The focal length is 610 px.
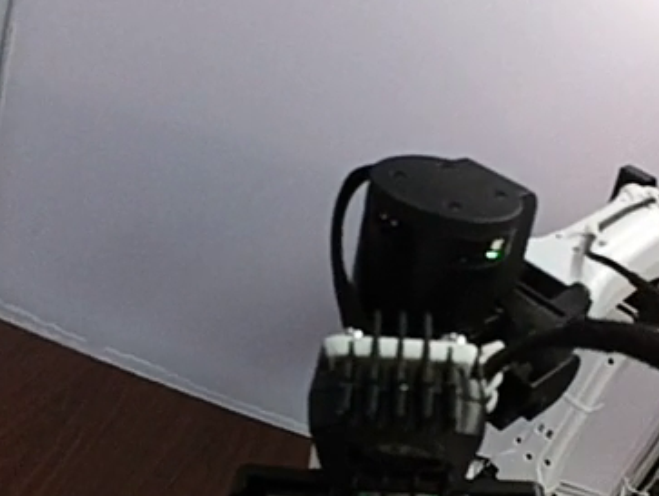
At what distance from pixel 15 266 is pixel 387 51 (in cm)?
60.0

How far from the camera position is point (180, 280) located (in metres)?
0.78

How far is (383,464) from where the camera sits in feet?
0.42

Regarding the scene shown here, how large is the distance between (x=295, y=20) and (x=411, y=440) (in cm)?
62.0

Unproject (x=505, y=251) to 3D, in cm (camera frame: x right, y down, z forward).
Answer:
(6.0, 0.1, 20.5)

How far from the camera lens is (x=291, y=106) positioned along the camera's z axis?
0.69 m

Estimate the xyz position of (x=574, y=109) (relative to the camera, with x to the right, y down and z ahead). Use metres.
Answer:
(0.266, -0.158, 0.628)

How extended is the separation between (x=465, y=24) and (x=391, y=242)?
0.50m

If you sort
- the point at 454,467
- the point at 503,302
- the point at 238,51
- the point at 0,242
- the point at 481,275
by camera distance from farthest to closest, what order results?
the point at 0,242 → the point at 238,51 → the point at 503,302 → the point at 481,275 → the point at 454,467

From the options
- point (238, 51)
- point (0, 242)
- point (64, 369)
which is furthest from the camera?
point (0, 242)

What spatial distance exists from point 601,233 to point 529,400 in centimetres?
14.7

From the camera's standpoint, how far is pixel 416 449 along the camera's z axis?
11.7 centimetres

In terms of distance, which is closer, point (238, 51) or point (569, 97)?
point (569, 97)

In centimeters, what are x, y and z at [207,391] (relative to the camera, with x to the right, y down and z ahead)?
(-16.7, 19.2, 80.3)

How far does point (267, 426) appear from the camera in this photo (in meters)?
0.74

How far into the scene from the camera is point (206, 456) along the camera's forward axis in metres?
0.66

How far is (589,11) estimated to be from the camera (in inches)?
23.37

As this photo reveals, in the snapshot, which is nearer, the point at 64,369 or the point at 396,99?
the point at 396,99

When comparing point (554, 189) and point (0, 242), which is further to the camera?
point (0, 242)

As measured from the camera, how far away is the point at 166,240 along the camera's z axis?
2.514 feet

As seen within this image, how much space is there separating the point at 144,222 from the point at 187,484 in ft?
1.10

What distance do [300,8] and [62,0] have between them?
314 millimetres

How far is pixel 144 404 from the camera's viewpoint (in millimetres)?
712
